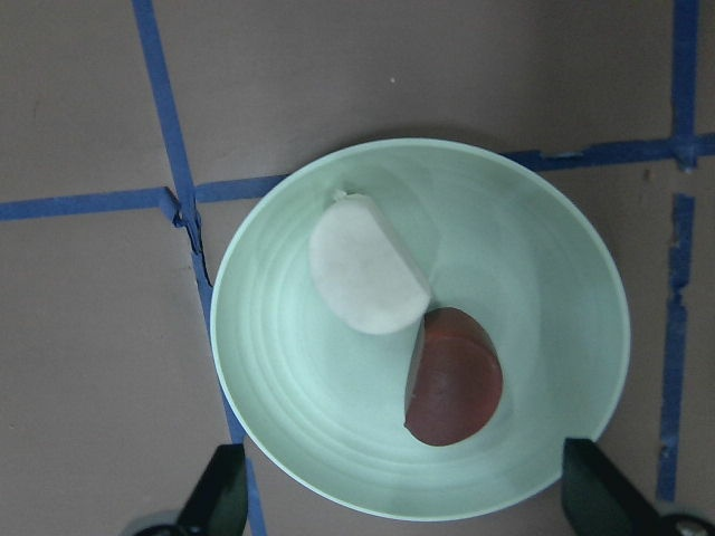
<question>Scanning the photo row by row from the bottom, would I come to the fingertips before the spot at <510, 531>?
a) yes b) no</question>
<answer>b</answer>
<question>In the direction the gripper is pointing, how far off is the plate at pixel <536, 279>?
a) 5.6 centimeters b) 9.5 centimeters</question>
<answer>b</answer>
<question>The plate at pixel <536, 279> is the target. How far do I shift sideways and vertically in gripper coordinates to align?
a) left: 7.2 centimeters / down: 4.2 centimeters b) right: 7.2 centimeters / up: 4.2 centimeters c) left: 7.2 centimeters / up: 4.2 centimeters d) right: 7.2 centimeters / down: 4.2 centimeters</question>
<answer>b</answer>
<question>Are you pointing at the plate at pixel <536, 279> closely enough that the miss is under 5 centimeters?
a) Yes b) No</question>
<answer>b</answer>
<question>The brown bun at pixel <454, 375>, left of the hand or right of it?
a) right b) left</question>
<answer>a</answer>
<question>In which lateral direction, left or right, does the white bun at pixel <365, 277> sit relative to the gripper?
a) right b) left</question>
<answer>b</answer>
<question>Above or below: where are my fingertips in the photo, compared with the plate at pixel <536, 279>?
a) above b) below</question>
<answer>b</answer>
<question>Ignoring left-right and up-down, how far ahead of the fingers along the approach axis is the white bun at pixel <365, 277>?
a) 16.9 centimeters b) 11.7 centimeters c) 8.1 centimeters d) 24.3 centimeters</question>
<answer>c</answer>
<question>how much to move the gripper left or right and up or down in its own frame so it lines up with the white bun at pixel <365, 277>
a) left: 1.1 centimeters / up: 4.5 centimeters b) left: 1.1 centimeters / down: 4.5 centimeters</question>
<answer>a</answer>
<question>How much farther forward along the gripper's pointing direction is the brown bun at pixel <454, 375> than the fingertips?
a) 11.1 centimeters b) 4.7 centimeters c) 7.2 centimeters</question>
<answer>c</answer>
